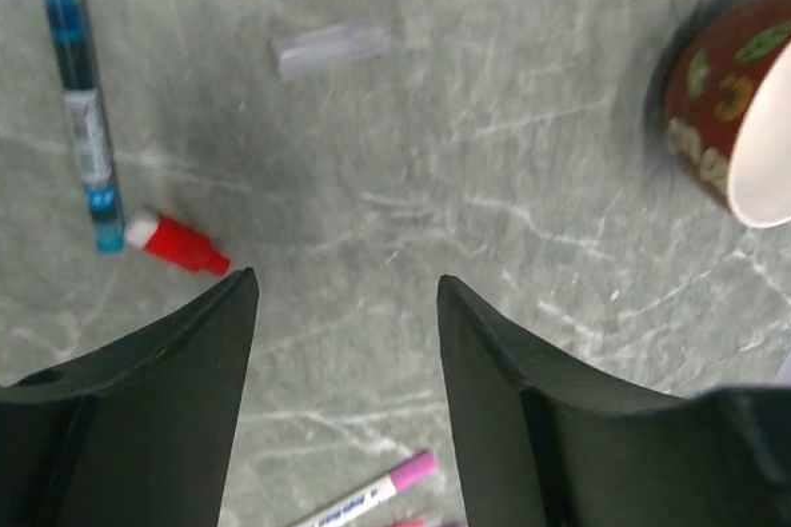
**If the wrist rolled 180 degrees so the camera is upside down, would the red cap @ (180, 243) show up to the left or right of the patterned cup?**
right

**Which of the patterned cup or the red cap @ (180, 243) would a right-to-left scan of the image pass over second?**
the red cap

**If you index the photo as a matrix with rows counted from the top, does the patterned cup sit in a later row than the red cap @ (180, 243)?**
no

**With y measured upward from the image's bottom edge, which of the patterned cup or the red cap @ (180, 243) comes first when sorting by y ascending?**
the red cap

